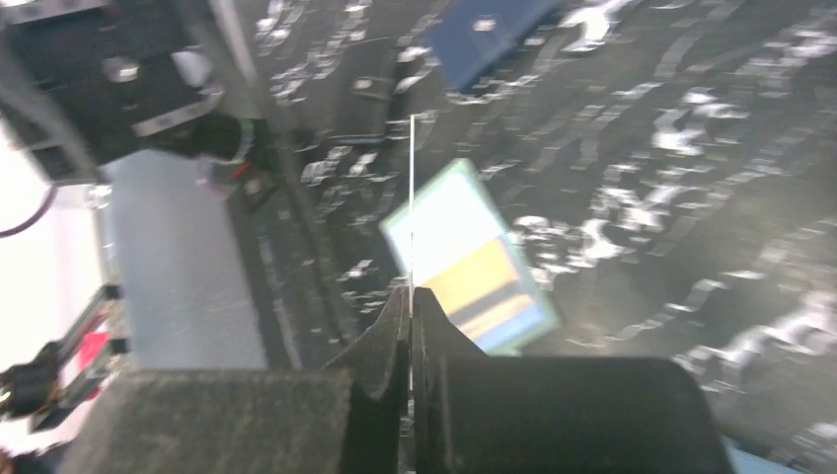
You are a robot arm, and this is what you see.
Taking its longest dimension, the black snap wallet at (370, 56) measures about 104 millimetres.
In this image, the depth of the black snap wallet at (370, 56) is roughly 427 millimetres.
